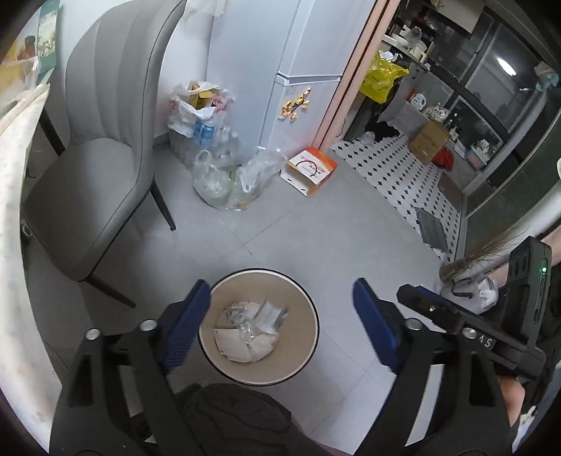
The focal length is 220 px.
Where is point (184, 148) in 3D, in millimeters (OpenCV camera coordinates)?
(-472, -378, 949)

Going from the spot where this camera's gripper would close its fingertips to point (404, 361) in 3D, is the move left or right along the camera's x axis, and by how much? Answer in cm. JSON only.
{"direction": "right", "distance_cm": 4.4}

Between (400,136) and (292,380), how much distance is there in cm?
252.6

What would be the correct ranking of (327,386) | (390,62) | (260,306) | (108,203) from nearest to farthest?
(108,203)
(260,306)
(327,386)
(390,62)

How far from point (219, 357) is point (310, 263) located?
2.049 feet

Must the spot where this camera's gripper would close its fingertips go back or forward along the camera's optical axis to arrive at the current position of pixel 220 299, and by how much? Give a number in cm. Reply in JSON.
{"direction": "forward", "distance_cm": 32.8}

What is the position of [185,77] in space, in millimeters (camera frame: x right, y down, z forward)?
(-482, -751, 832)

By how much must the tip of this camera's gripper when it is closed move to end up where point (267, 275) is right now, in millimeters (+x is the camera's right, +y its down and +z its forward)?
(-27, 70, 313)

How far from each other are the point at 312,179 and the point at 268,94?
486mm

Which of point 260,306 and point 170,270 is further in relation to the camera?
point 170,270

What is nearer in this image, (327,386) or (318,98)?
(327,386)

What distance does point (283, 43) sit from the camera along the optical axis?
1.820ft

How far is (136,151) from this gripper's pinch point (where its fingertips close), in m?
0.493

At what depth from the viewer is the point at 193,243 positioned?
33.70 inches

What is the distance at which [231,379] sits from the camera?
0.315 m

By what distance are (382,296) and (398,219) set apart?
0.577 metres

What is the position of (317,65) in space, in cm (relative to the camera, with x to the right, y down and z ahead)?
(14.9, -64.0, 68.3)

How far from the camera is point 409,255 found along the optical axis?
1129 mm

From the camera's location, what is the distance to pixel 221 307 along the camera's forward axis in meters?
0.518

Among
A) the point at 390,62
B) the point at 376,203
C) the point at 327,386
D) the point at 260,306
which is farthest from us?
the point at 376,203

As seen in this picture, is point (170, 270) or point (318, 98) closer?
point (170, 270)

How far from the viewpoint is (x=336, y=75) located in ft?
2.729

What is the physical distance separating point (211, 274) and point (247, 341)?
36.1 cm

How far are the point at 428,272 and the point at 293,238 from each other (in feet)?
3.007

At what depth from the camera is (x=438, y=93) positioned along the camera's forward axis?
168.8cm

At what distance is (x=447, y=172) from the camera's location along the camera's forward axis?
2012 millimetres

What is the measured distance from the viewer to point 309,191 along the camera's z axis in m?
1.129
